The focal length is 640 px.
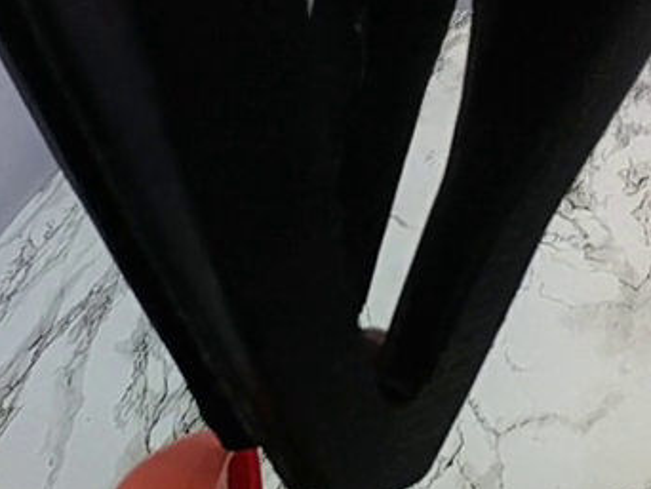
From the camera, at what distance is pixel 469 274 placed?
61 millimetres

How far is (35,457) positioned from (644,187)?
38.4 centimetres

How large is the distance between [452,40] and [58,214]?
39.5 centimetres

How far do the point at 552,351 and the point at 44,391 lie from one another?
0.310 m

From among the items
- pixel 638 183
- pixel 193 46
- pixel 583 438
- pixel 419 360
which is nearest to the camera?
pixel 193 46

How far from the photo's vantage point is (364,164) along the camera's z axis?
0.270ft

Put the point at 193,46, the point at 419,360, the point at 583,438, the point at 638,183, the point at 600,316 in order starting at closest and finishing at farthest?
the point at 193,46, the point at 419,360, the point at 583,438, the point at 600,316, the point at 638,183

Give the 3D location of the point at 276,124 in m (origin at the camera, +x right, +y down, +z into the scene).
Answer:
(-0.003, -0.008, 0.040)

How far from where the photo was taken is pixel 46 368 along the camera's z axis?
1.318 ft

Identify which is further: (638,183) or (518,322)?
(638,183)

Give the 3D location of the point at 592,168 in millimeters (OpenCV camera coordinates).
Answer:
(156, -47, 353)

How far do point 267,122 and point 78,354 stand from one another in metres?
0.401

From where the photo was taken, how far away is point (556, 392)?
10.06 inches

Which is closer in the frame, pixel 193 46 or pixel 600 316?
pixel 193 46

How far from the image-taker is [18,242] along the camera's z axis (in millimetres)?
572

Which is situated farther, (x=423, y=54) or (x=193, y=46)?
(x=423, y=54)

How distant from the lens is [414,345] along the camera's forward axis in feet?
0.212

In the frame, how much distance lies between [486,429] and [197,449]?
0.200m

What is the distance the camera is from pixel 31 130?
0.680 metres

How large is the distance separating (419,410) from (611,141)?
35.2cm

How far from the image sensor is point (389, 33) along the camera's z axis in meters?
0.077

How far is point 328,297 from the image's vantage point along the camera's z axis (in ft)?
0.162

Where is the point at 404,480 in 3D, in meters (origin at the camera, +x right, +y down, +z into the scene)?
(0.009, 0.026, 0.068)
